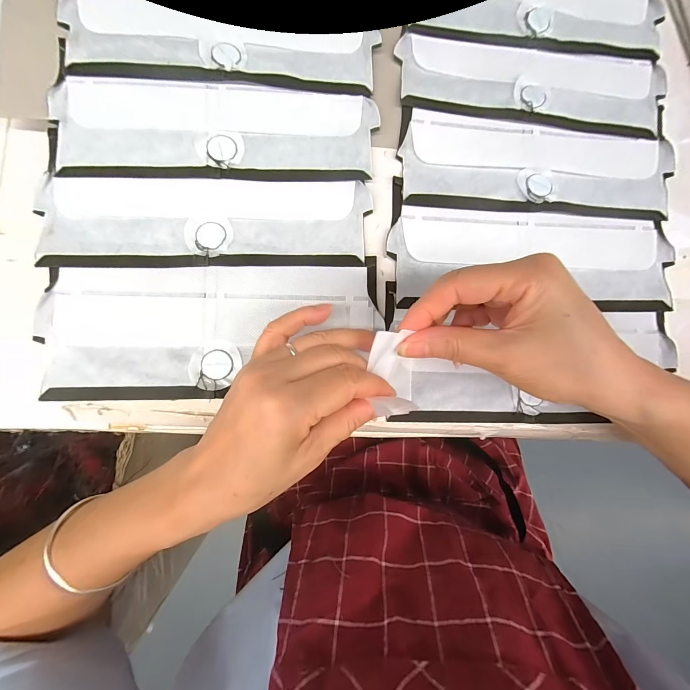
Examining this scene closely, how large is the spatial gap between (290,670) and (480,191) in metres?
0.357

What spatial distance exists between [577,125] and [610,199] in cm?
7.2

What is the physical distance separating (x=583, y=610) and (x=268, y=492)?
23.6cm

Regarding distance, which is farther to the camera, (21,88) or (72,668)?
(21,88)

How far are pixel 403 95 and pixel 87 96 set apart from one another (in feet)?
0.800

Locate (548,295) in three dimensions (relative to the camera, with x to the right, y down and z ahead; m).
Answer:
(0.102, -0.025, 0.160)

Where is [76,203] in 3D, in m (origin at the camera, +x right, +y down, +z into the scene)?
(-0.196, -0.103, 0.233)

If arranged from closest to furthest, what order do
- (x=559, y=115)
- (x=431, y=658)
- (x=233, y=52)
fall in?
(x=431, y=658), (x=233, y=52), (x=559, y=115)

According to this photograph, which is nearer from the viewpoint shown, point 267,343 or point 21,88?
point 267,343

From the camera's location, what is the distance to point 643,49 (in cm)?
28.7

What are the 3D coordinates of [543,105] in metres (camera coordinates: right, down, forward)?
(0.171, -0.206, 0.275)

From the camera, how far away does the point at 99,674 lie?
0.204 metres

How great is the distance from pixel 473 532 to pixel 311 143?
13.77 inches

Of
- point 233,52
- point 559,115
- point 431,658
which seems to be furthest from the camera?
point 559,115

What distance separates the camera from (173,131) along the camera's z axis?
24.3cm

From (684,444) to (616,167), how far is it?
0.236 m

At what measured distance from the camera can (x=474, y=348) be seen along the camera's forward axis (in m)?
0.181

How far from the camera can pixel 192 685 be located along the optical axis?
0.199 metres

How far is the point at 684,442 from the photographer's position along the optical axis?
0.182 metres

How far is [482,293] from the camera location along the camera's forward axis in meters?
0.172

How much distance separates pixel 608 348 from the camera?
6.36 inches

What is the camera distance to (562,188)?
10.63 inches

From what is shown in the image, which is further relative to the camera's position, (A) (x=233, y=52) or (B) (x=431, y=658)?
(A) (x=233, y=52)
